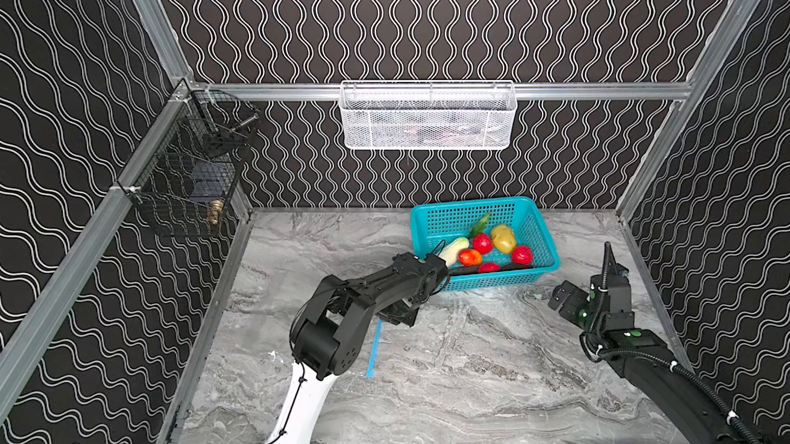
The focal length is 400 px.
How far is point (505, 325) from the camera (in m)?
0.984
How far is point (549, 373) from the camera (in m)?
0.910
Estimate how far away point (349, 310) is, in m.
0.580
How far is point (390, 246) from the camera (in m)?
1.148
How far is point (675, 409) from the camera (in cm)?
51.7
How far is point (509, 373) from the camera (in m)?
0.910
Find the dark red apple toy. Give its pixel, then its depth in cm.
(483, 244), 108.3 cm
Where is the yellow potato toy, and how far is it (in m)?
(502, 238), 1.103 m
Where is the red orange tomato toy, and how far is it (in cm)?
(468, 257), 104.9 cm
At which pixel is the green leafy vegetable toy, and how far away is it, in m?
(478, 228), 1.116 m
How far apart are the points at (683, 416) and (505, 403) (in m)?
0.410
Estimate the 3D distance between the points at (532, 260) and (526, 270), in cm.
10.5
